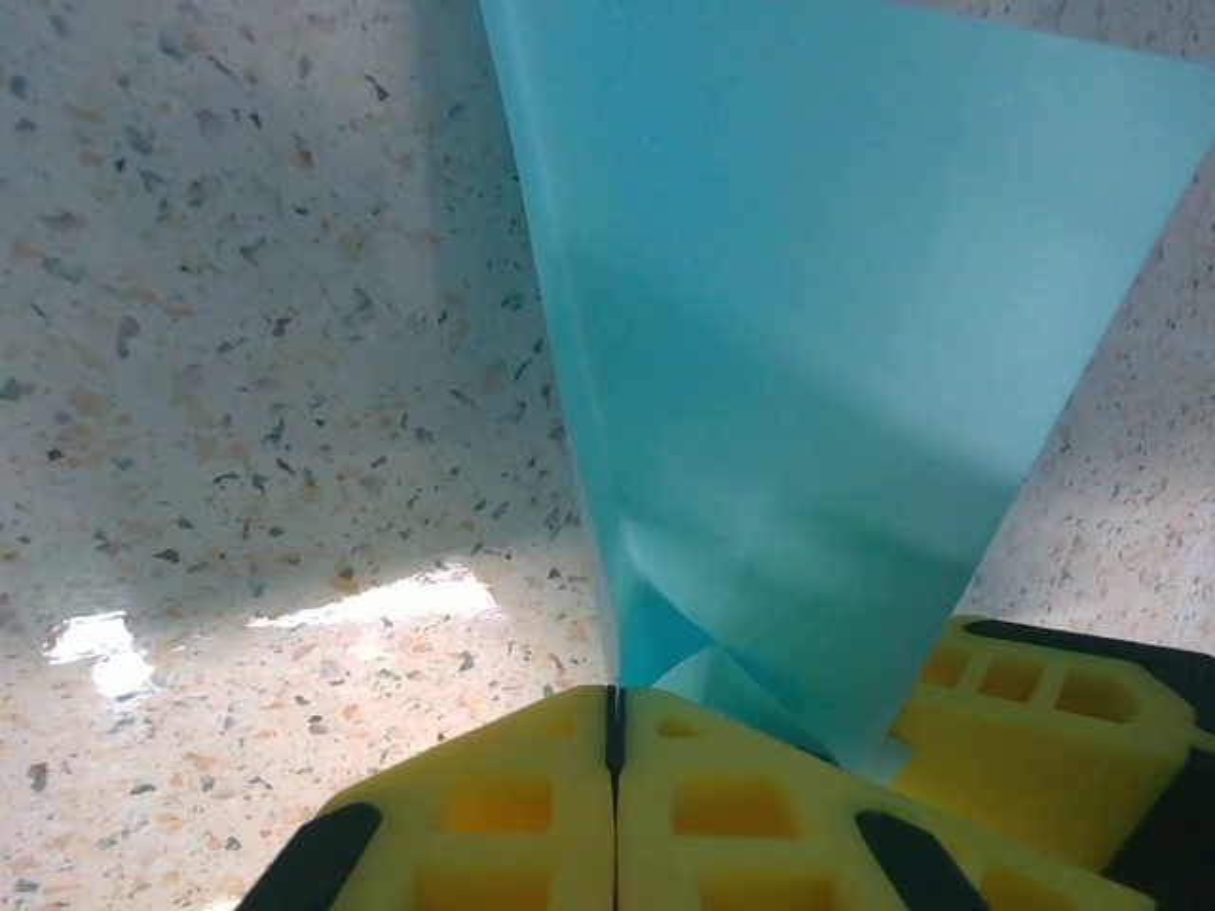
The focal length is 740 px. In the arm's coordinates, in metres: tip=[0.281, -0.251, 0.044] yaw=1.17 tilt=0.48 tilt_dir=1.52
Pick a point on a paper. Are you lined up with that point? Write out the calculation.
Paper: at (817, 342)
Where the gripper would land: (528, 603)
Gap right in the image ≈ 0.032 m
Gap up in the image ≈ 0.045 m
Image right, in the arm's axes = (cos(yaw), sin(yaw)) = (cos(1.17), sin(1.17)) = (0.390, 0.921)
Image up, in the arm's axes = (-sin(yaw), cos(yaw)) = (-0.921, 0.390)
Move = gap right × image right + gap up × image up = 0.032 × (0.390, 0.921) + 0.045 × (-0.921, 0.390) = (-0.029, 0.047) m
Goal = tip + move = (0.281, -0.251) + (-0.029, 0.047) = (0.252, -0.204) m
Length of the move = √((-0.029)² + 0.047²) = 0.055 m
Lined up (within 0.02 m)? 0.055 ≥ 0.02, so no
